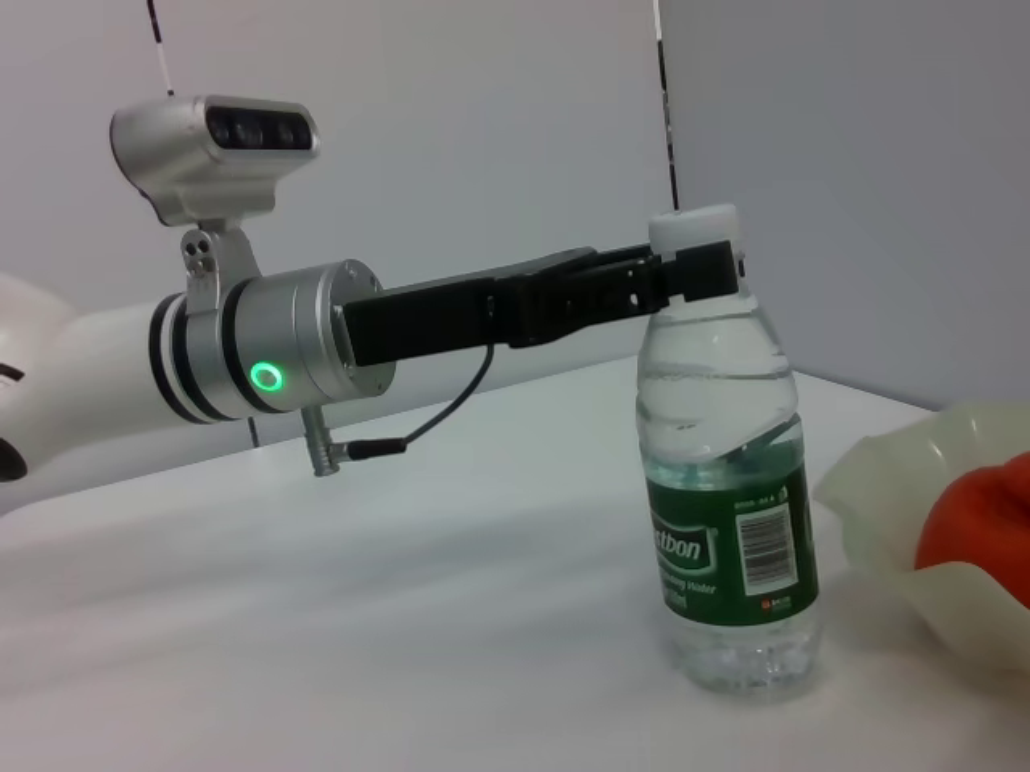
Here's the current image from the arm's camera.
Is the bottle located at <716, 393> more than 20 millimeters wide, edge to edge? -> yes
